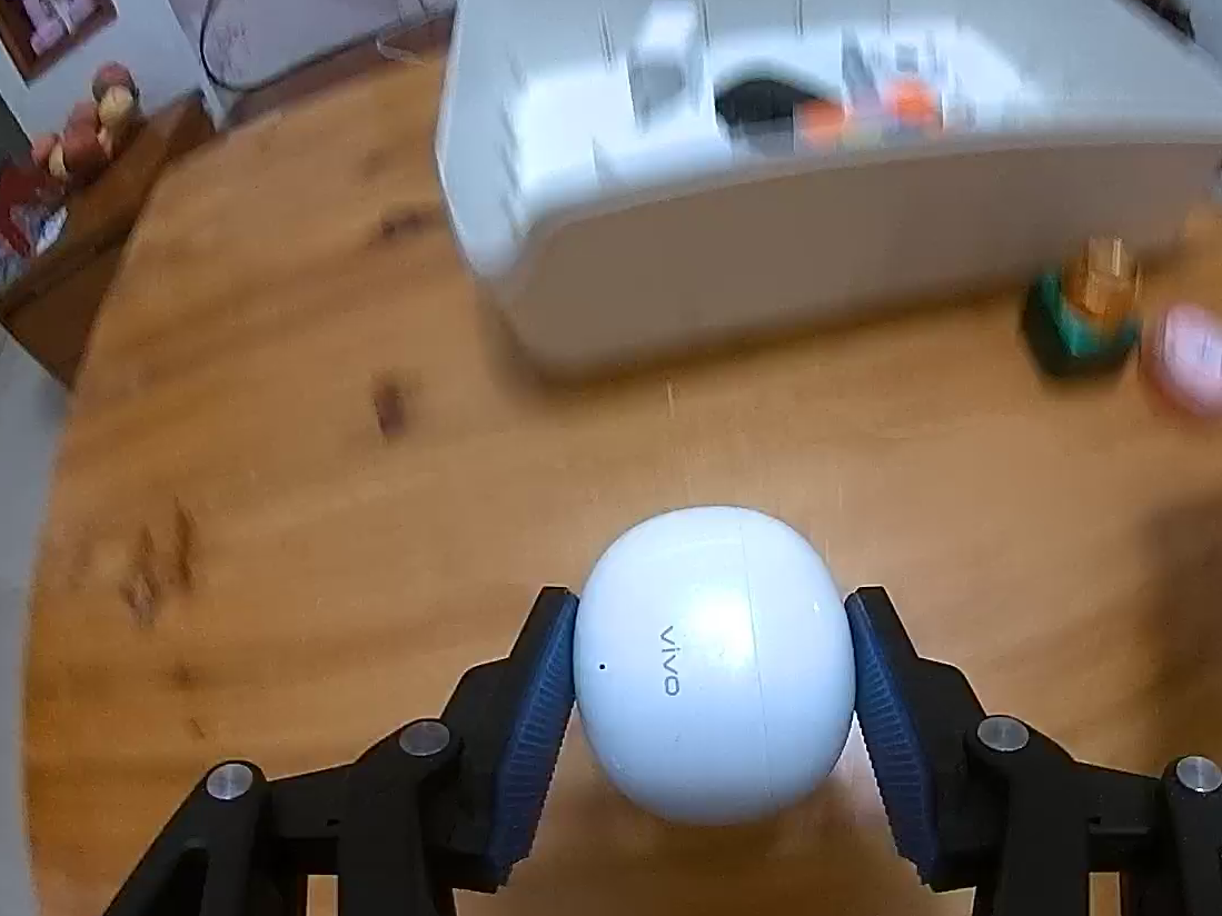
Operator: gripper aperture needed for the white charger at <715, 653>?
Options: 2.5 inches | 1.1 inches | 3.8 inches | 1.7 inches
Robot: 1.7 inches
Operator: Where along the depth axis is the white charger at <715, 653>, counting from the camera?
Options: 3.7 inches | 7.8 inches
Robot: 3.7 inches
